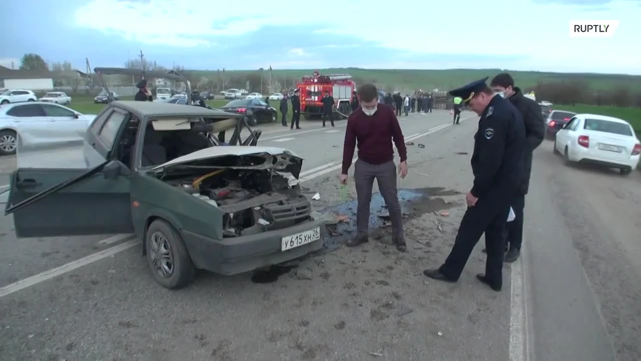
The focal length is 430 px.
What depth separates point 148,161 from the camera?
4.31 m

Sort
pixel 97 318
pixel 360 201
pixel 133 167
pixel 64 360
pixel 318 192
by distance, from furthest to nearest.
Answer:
pixel 318 192 > pixel 360 201 > pixel 133 167 > pixel 97 318 > pixel 64 360

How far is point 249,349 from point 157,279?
4.55 feet

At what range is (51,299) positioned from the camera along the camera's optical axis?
12.2ft

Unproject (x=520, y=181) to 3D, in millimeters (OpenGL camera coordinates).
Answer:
(1933, -7, -4203)

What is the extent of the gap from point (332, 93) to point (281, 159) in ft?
75.6

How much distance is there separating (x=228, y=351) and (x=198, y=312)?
65cm

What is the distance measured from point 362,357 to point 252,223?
156cm

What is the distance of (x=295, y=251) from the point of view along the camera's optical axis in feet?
13.1

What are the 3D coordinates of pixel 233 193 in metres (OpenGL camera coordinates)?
(-0.84, -0.13, -4.16)

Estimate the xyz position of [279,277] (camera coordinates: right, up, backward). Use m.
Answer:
(-0.40, -0.94, -4.24)

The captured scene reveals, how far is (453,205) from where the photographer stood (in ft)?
23.2

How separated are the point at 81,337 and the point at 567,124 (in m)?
13.6

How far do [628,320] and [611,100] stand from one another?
58.3m

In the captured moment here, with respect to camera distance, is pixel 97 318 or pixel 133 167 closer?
pixel 97 318

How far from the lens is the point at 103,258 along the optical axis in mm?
4555

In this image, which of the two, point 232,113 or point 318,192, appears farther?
point 318,192

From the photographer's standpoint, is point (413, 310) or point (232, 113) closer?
point (413, 310)

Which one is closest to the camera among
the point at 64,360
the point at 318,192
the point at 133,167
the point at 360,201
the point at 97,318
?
the point at 64,360

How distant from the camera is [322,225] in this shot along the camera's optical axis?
14.0 ft

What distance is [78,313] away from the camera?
3.50m

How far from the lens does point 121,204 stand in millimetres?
4250

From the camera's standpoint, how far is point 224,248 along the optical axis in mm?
3473
